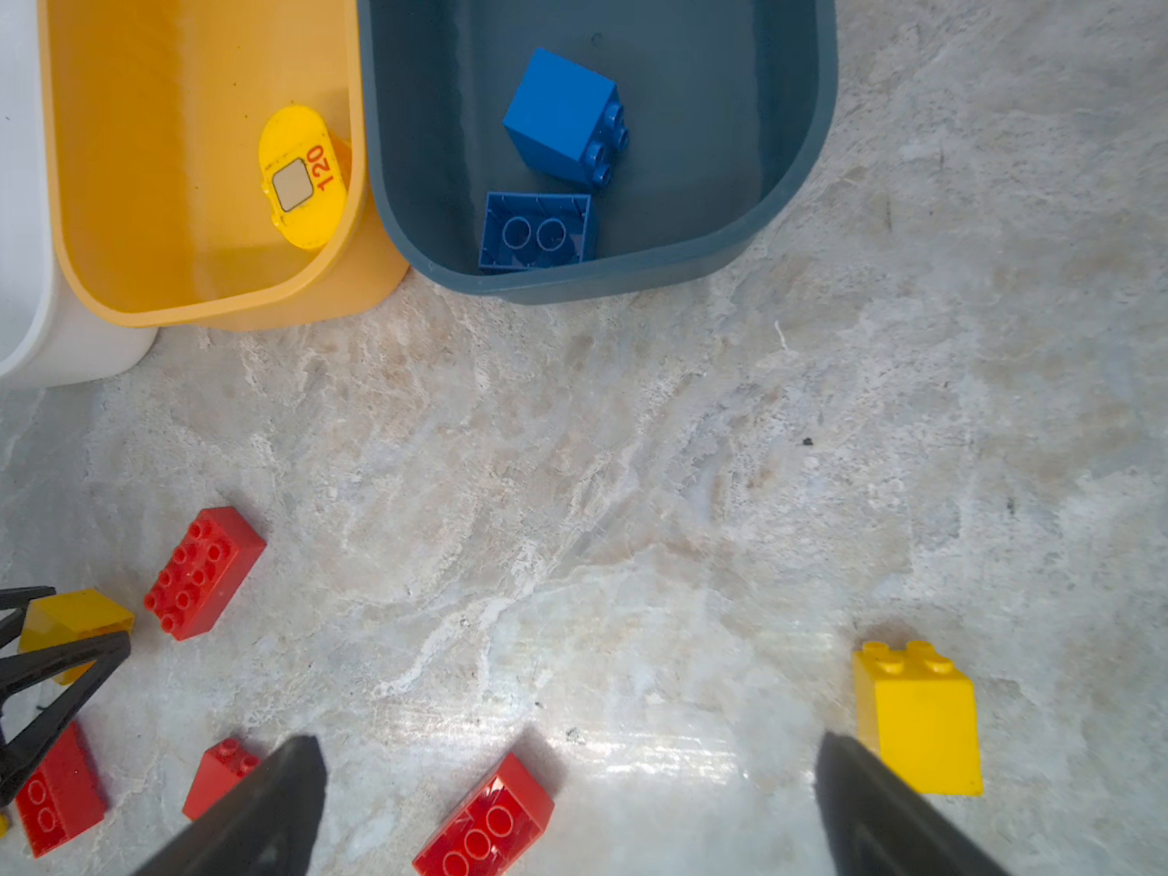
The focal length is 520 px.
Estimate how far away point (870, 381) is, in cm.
21.8
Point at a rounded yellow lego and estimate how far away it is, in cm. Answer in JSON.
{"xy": [301, 157], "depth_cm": 24.1}
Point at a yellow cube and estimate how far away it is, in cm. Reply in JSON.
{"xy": [68, 617], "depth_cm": 29.4}
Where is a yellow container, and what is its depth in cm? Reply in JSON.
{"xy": [171, 79], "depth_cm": 28.9}
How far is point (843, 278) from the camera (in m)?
0.220
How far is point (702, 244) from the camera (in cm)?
17.0
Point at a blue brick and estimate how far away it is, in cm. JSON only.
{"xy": [565, 114], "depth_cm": 21.3}
